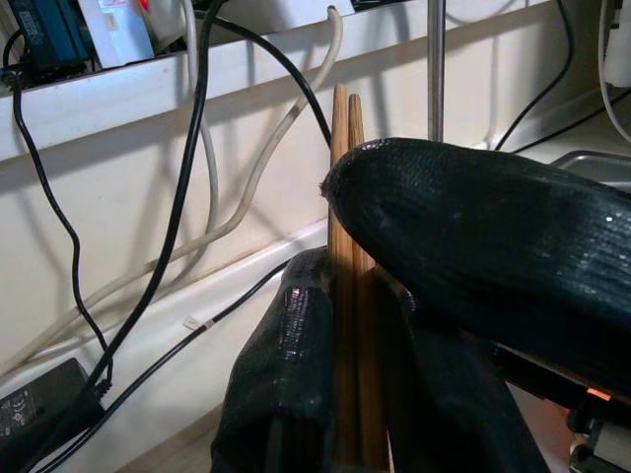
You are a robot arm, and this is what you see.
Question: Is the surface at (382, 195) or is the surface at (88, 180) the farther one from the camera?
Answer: the surface at (88, 180)

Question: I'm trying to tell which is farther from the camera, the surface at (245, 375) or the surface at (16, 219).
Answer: the surface at (16, 219)

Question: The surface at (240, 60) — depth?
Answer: 31.8 cm

